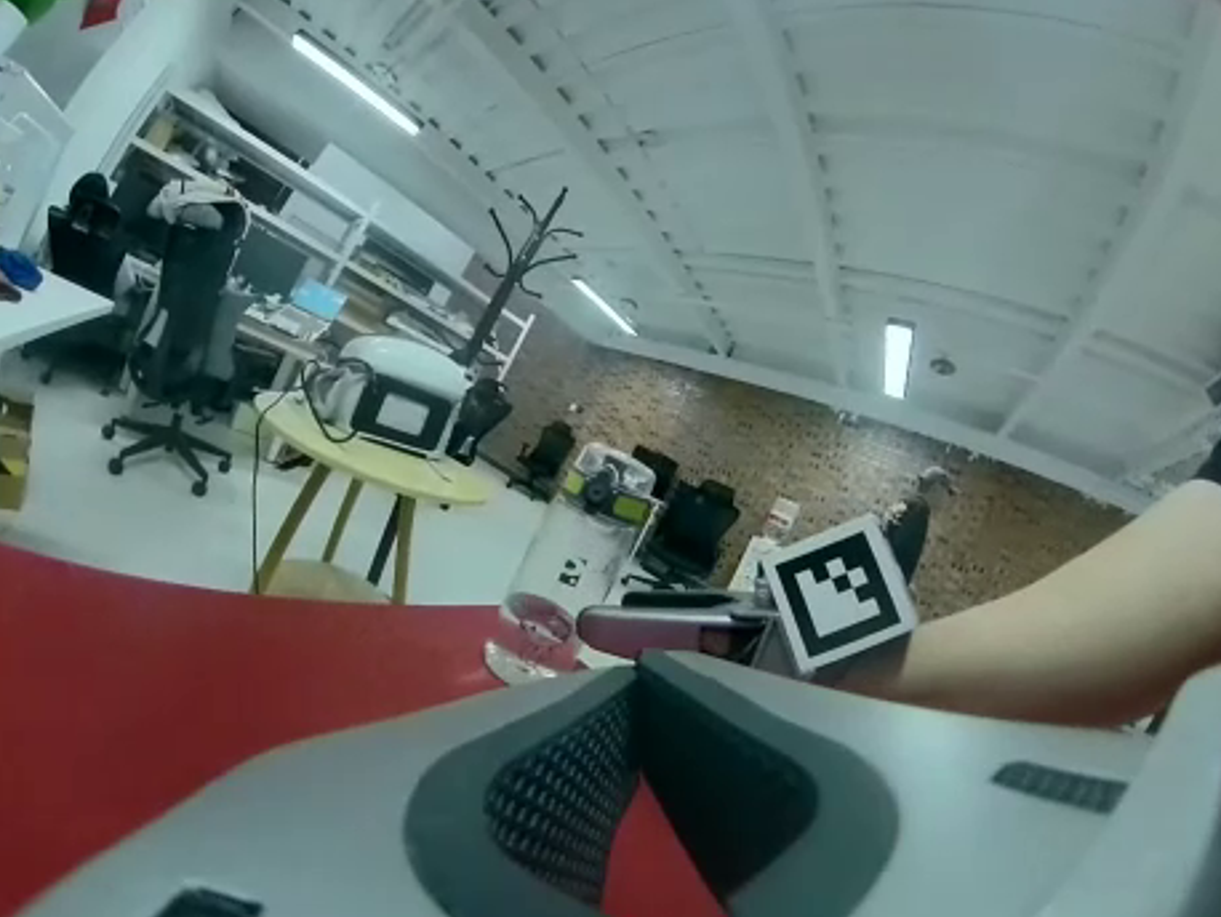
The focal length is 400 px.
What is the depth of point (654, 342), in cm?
525.9
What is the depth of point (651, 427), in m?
5.034
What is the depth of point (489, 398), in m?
2.923
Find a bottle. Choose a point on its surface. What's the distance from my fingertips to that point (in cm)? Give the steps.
Where the fingertips would meet: pixel (663, 650), depth ≈ 11.0 cm
Bottle: pixel (593, 521), depth ≈ 26.8 cm
Forward = object depth - fingertip depth = 26.8 - 11.0 = 15.8 cm
Right of the fingertips ≈ -3.7 cm
Down from the fingertips ≈ -1.6 cm
Total distance = √(forward² + right² + down²) = √(15.8² + (-3.7)² + (-1.6)²) = 16.3 cm
